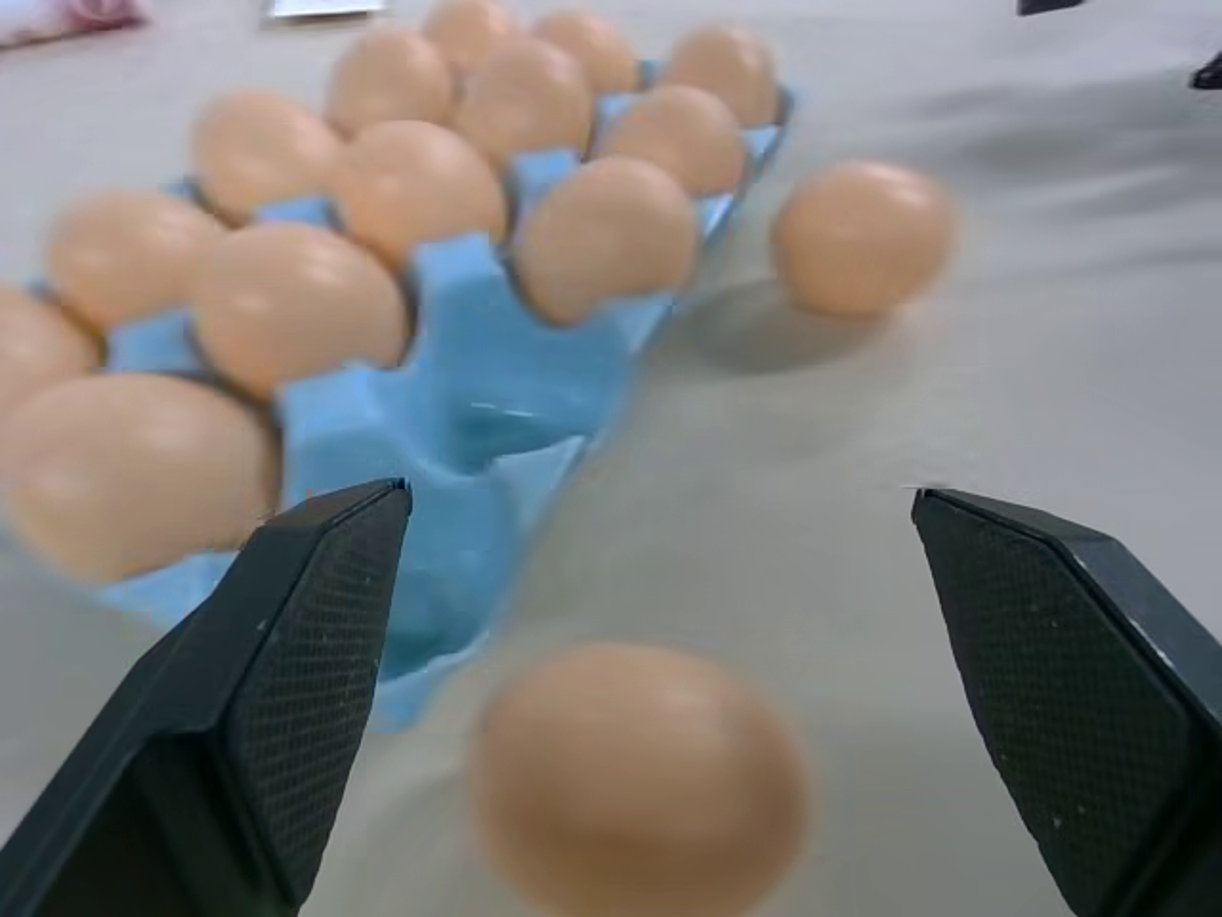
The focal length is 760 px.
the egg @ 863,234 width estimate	1.8 inches
